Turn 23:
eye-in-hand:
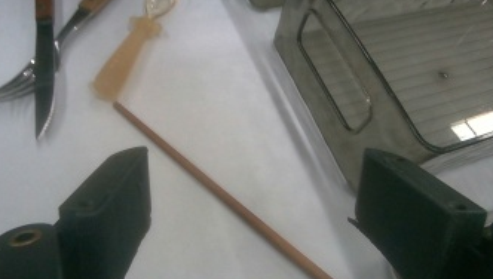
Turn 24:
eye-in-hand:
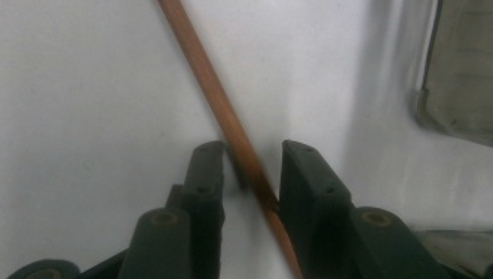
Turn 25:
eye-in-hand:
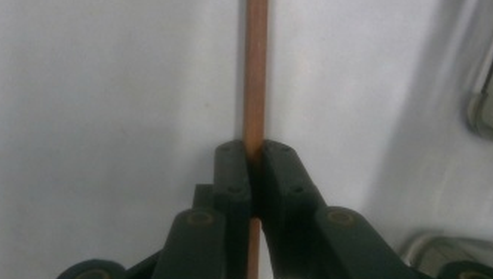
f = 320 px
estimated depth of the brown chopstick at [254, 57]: 9.8 cm
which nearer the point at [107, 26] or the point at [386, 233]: the point at [107, 26]
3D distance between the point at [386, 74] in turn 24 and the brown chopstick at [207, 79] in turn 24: 6.2 cm
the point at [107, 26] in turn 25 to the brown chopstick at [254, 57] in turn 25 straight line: 4.4 cm
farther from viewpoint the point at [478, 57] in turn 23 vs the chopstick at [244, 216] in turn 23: the point at [478, 57] in turn 23
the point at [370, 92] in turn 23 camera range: 17.8 cm
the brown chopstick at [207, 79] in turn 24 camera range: 10.4 cm
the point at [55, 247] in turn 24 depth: 10.7 cm
